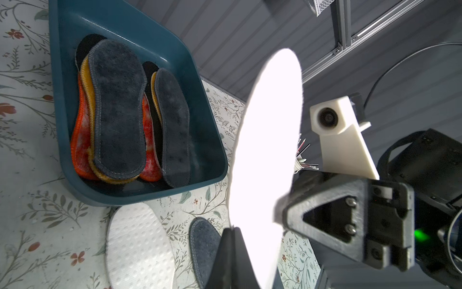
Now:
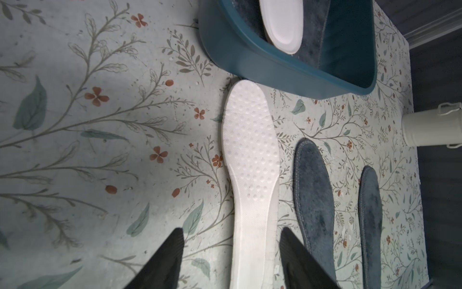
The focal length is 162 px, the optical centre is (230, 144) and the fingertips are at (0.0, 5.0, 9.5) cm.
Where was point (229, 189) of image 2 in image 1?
out of view
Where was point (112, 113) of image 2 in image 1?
out of view
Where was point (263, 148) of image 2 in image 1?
[155, 252]
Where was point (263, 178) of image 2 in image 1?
[161, 280]
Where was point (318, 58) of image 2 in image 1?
[188, 161]
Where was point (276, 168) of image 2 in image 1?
[171, 264]
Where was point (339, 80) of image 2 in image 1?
[207, 181]
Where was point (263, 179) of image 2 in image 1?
[160, 281]
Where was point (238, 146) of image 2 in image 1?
[128, 267]
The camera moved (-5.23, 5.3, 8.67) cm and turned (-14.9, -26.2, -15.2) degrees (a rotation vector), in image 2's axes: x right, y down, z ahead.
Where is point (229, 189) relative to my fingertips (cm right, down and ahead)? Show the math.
In image 1: out of view, so can't triangulate
Depth ≈ 17.5 cm
Right of the camera ≈ -0.1 cm
Down from the camera ≈ 4.5 cm
Offset = (right, down, depth) - fingertips = (-0.1, 4.5, 17.5) - (0.0, 5.0, 9.5) = (-0.1, -0.5, 8.0) cm
Would the fingertips close on that exact spot? no
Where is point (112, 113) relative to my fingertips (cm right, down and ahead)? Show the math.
In image 1: out of view, so can't triangulate
Depth ≈ 12.9 cm
Right of the camera ≈ -9.4 cm
Down from the camera ≈ -2.3 cm
Offset = (right, down, depth) - fingertips = (-9.4, -2.3, 12.9) - (0.0, 5.0, 9.5) = (-9.4, -7.3, 3.4) cm
Would the fingertips close on that exact spot? no
